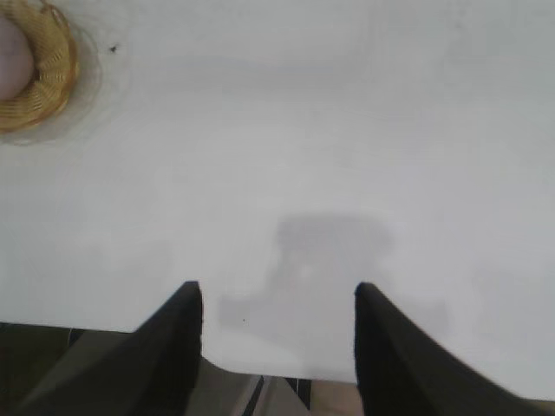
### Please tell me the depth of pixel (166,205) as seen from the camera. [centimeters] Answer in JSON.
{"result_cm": 35.3}

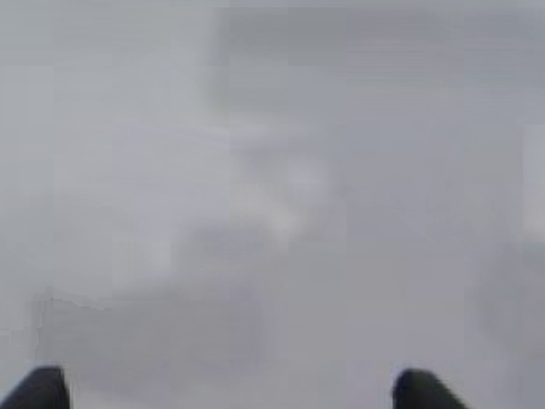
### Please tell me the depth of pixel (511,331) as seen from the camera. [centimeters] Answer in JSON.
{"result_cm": 25.0}

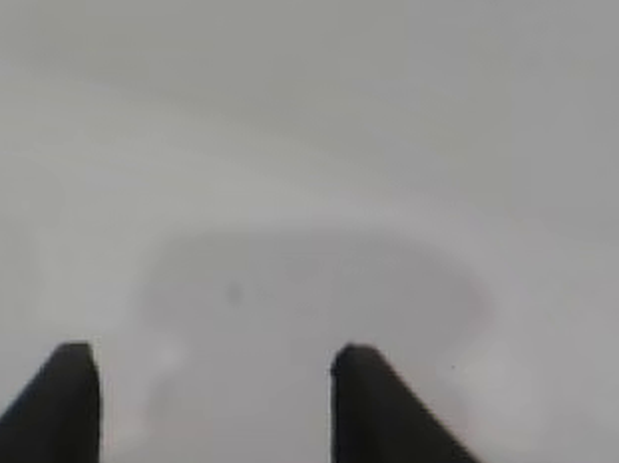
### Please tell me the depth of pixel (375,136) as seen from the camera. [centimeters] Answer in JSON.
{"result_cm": 29.9}

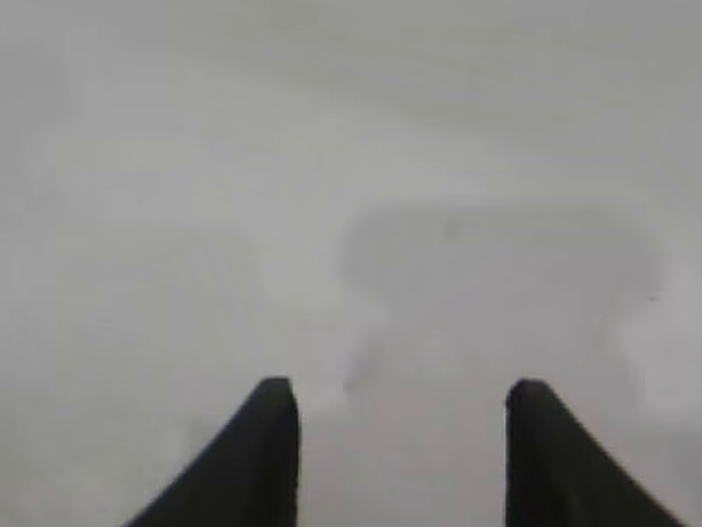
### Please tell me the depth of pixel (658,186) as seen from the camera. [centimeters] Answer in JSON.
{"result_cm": 27.2}

